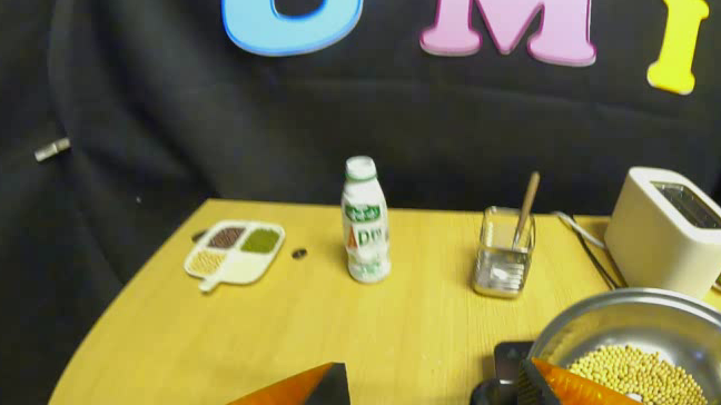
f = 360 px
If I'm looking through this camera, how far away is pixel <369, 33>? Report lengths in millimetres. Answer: About 590mm from the camera.
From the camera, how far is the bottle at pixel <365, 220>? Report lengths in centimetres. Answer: 46cm, roughly.
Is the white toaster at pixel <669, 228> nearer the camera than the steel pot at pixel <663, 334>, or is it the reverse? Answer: The steel pot is closer.
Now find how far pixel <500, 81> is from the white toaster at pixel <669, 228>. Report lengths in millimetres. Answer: It's about 436mm.
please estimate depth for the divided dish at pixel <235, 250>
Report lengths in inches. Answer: That's 23in.
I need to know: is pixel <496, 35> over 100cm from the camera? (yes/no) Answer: no
